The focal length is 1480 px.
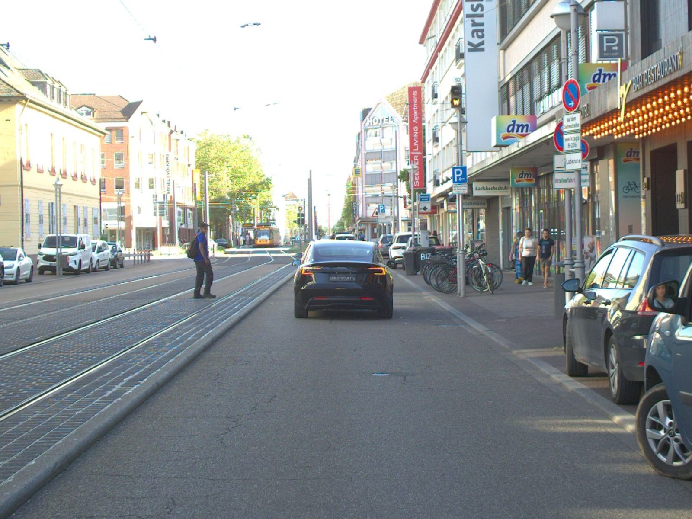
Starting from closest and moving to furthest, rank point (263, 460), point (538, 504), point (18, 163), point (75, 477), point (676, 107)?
point (538, 504) < point (75, 477) < point (263, 460) < point (676, 107) < point (18, 163)

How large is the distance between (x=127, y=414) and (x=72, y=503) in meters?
3.60

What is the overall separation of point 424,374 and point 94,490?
26.1 ft

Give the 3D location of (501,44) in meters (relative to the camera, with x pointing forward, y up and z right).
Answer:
(56.66, 8.18, 5.94)

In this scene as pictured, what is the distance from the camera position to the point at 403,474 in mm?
9542

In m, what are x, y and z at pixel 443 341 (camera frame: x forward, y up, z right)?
(21.45, -1.18, 1.41)

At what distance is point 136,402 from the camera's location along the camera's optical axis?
12822 millimetres

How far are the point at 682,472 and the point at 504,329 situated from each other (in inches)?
581

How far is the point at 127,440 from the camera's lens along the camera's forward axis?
434 inches

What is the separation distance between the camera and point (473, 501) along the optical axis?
8540mm

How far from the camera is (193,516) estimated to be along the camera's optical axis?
26.5 ft

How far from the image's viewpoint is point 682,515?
8.18 m

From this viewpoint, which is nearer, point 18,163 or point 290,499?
point 290,499

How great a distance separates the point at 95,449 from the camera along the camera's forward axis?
10319 mm

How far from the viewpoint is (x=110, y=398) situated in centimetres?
1340

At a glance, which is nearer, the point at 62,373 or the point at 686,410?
the point at 686,410

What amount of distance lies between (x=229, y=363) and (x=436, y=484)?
8.66 metres

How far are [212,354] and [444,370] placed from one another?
3.42 metres

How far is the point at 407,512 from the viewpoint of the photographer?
8222mm

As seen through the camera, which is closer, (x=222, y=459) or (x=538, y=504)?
(x=538, y=504)

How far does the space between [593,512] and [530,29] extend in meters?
44.2

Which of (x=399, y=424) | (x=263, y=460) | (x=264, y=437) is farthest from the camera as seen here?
(x=399, y=424)

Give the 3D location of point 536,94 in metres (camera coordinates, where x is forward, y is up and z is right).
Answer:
(49.90, 5.52, 6.44)
